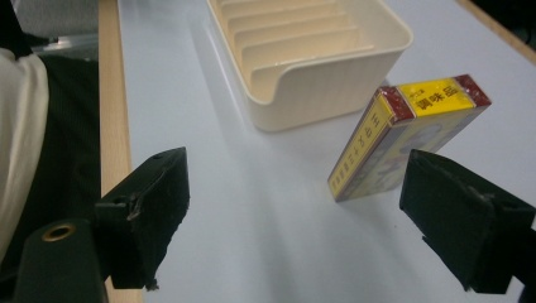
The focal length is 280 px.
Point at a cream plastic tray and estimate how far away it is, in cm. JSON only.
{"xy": [315, 49], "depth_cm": 27.7}
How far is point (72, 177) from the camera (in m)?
0.278
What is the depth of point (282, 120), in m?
0.258
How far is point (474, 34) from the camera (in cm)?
38.7
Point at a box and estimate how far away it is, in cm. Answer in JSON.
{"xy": [417, 114], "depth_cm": 14.3}
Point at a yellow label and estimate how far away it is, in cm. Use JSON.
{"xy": [434, 97], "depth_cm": 14.9}
